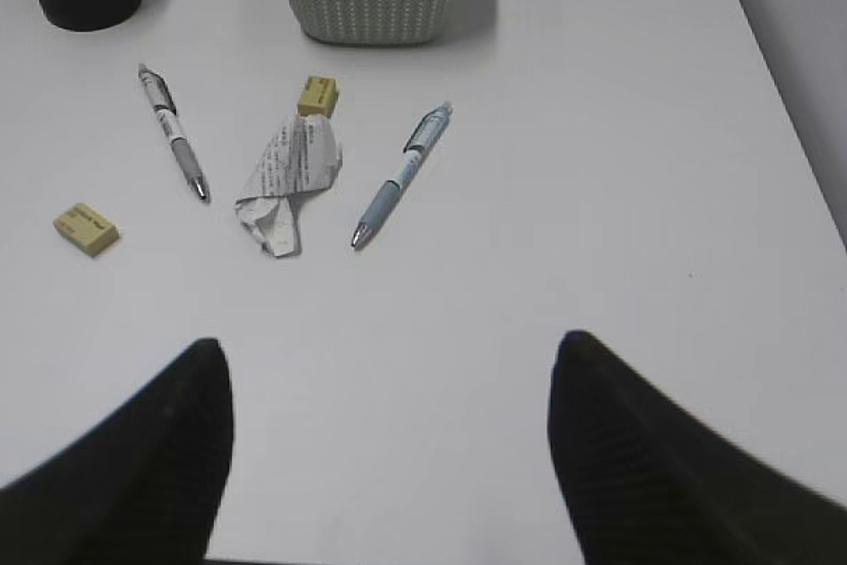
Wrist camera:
A hand reaching in from which edge of the photo is less likely to knock the eraser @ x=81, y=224, right or left?
right
If the eraser is the target, is a leftward correction in the camera view the wrong move?
no
